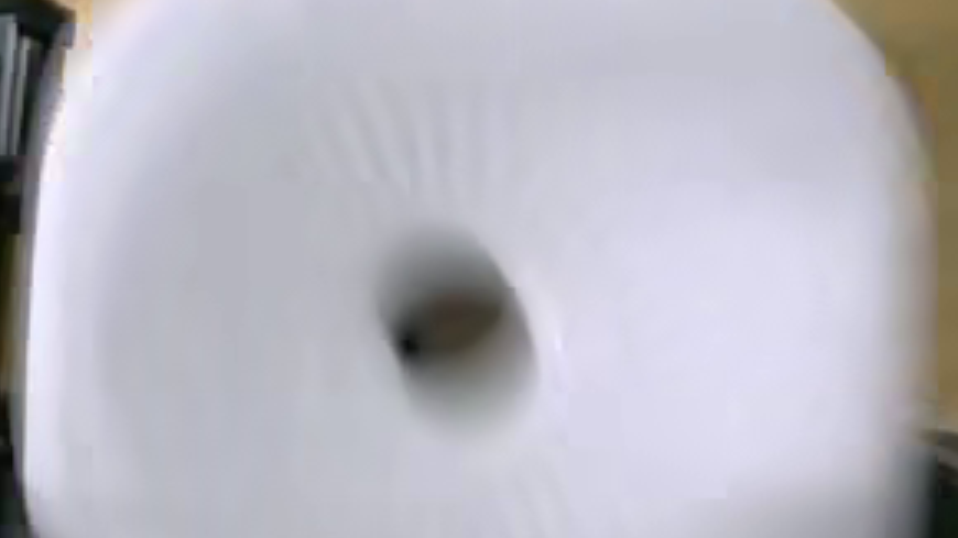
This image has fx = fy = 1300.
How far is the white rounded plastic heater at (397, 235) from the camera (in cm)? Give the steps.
True size ≈ 5.7 cm
Opposite edges: (39, 212), (925, 271)
Size in pixels = √((925 − 39)² + (271 − 212)²) = 888 px
Depth = focal length × true size ÷ size in pixels = 1300 × 5.7 ÷ 888 = 8.3 cm
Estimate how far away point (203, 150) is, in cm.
8.2
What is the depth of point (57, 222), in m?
0.085
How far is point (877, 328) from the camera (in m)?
0.079
